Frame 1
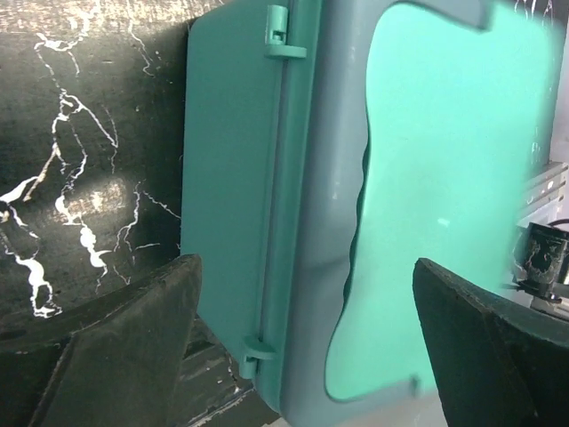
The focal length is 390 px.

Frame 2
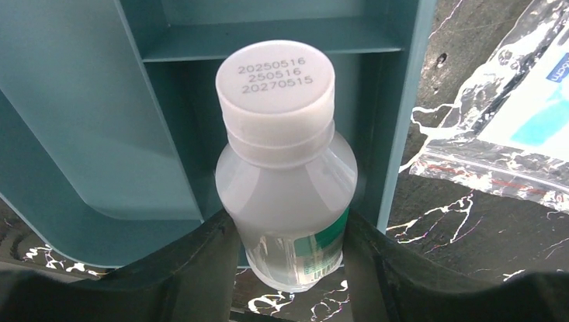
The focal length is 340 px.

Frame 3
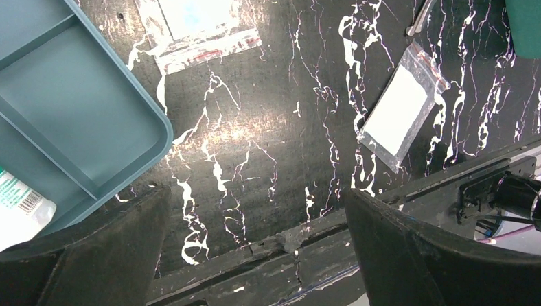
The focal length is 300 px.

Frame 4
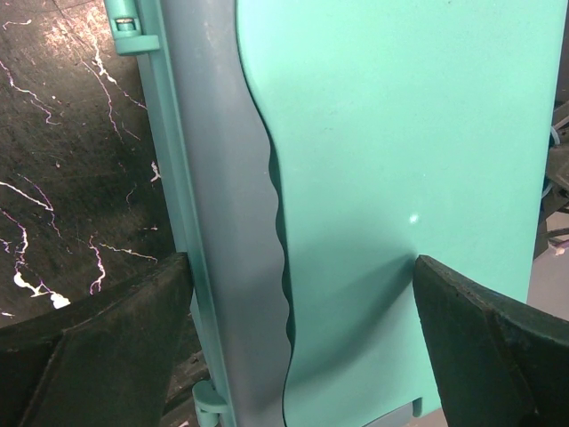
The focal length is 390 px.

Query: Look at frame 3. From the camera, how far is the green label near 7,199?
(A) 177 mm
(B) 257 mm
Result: (A)
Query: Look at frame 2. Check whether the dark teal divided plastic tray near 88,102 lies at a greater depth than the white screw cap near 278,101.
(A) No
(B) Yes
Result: (B)
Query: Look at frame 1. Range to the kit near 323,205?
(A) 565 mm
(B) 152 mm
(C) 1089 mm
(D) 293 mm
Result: (B)
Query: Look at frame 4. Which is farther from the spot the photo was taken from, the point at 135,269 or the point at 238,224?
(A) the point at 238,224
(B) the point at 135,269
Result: (B)
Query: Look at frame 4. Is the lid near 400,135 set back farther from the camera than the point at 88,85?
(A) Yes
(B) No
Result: (B)
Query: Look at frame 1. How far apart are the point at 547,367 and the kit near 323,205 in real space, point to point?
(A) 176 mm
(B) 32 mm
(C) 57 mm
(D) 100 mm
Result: (D)
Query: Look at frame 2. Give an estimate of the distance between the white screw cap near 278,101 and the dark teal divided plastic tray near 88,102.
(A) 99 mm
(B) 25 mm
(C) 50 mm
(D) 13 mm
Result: (A)
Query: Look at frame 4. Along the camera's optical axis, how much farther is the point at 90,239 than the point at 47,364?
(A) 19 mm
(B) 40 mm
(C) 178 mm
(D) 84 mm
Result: (C)
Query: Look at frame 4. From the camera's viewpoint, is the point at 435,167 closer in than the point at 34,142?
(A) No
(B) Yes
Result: (B)
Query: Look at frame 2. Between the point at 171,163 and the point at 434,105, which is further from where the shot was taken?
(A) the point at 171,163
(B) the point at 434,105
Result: (A)
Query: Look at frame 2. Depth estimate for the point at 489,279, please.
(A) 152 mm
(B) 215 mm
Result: (B)
